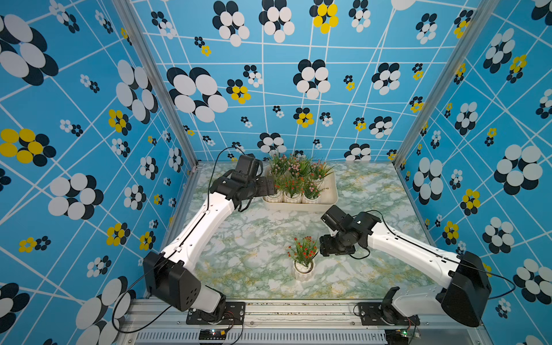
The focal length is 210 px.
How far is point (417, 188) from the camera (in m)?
1.091
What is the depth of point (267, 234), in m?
0.954
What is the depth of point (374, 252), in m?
0.898
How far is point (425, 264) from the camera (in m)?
0.450
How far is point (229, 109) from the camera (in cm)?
101.1
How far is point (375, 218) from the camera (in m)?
0.565
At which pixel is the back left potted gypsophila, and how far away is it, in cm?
(280, 165), 102.8 cm
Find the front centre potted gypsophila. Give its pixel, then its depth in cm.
(303, 253), 73.8 cm
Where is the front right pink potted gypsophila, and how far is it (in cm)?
(300, 168), 99.8 cm
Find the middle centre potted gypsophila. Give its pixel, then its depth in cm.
(312, 188), 93.2 cm
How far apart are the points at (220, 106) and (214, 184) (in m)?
0.579
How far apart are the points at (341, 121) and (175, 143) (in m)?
0.851
